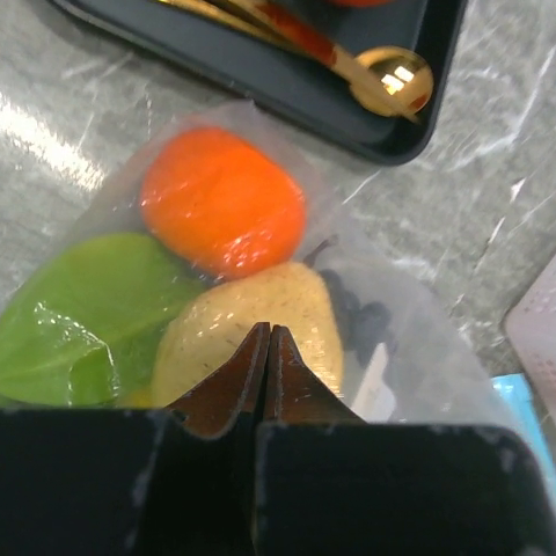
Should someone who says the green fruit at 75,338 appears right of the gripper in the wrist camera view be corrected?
yes
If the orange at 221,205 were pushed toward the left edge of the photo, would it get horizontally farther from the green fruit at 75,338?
no
